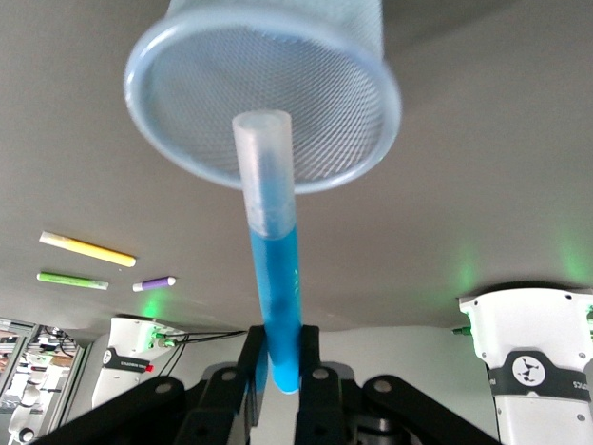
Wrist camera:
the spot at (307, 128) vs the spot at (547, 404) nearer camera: The spot at (307, 128)
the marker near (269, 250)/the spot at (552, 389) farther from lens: The spot at (552, 389)
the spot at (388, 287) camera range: 60 cm
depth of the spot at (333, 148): 16 cm
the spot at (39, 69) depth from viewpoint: 25 cm
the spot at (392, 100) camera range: 11 cm
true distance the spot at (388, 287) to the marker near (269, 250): 52 cm
